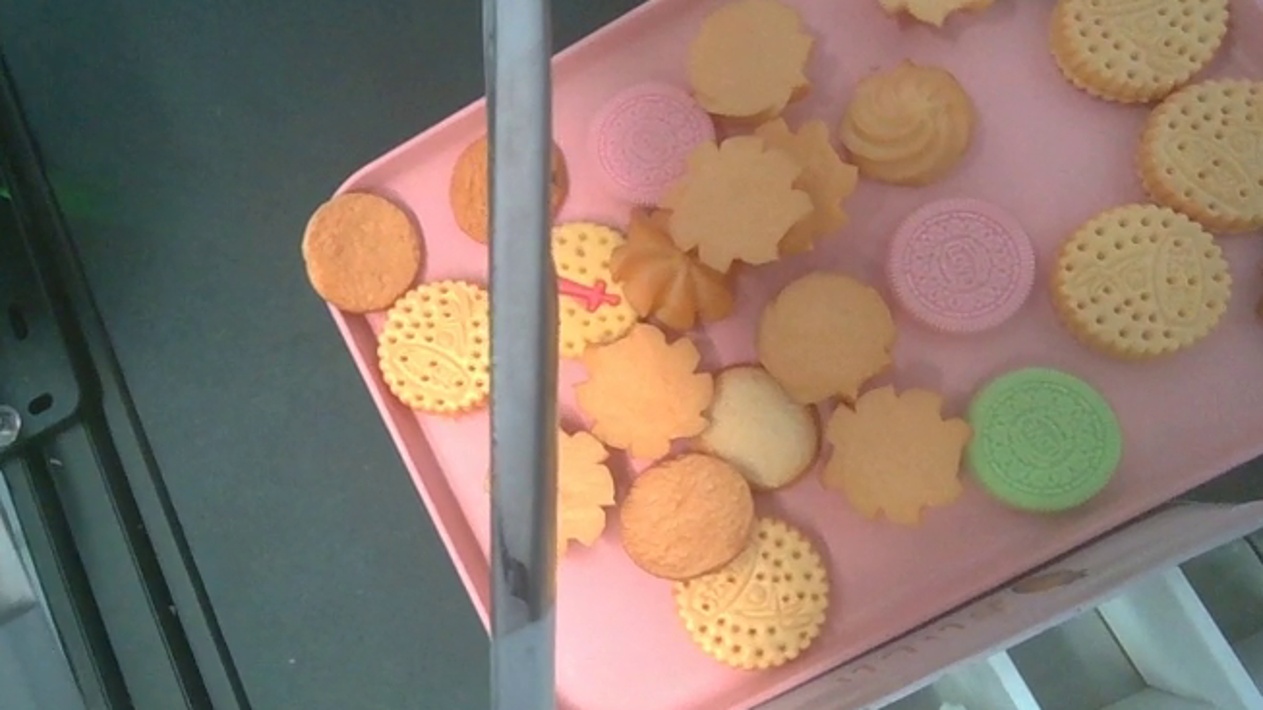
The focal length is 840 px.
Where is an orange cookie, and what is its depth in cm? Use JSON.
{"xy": [645, 393], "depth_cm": 27.1}
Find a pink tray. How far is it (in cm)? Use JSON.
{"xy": [1219, 403], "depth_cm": 25.0}
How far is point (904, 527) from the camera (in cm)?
26.0
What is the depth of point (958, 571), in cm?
25.6
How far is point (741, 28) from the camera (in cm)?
27.8
